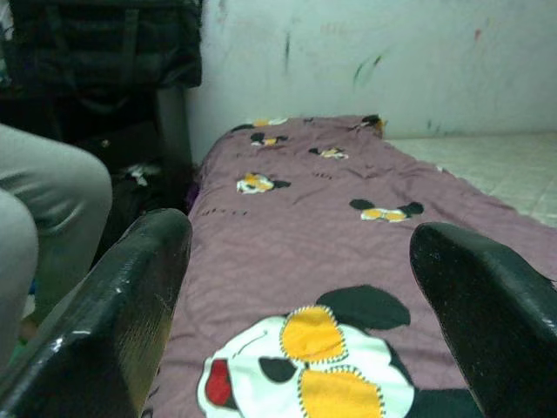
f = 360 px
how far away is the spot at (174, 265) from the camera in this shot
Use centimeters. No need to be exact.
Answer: about 9 cm
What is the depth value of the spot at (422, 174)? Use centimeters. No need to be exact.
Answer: about 88 cm
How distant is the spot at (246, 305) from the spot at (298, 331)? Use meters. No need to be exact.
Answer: about 0.08 m
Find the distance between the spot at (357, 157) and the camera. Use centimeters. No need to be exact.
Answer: about 106 cm
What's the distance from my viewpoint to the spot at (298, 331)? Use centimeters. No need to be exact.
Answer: about 38 cm
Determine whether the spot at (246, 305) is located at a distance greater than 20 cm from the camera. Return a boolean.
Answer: true
